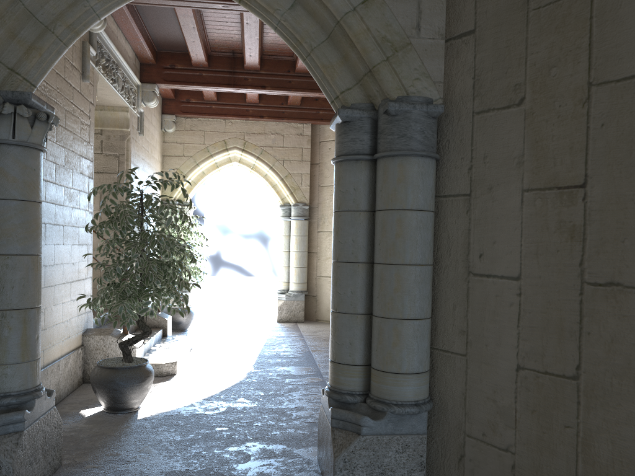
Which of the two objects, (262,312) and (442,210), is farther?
(262,312)

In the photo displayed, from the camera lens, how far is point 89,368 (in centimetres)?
434

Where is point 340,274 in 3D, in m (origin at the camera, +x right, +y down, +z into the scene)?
(0.10, 0.05, 2.51)

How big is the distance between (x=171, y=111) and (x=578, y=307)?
272 inches

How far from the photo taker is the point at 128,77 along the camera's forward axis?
5592 mm

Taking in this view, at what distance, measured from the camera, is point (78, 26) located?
236 cm

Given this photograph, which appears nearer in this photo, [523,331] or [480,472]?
[523,331]

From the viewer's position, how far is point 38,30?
7.57ft

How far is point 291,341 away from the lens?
6.52 meters

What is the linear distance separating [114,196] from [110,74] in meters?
2.04

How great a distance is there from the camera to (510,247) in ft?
7.04

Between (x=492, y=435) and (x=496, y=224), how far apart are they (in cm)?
85

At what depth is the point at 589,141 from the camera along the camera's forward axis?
1.89 meters

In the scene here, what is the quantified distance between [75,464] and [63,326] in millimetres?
1403

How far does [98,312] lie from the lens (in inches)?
147

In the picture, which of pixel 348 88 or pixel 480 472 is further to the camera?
pixel 348 88

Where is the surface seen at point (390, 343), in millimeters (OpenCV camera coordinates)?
(314, 342, 2346)

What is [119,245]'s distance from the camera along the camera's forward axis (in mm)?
3832

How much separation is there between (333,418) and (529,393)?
83 cm

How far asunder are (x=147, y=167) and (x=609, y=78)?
584 cm

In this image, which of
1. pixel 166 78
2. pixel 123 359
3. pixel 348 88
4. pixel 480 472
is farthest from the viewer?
pixel 166 78

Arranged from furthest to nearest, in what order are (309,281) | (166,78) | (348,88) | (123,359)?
(309,281) > (166,78) > (123,359) > (348,88)

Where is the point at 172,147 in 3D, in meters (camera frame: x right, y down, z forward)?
(-2.07, -1.67, 7.87)
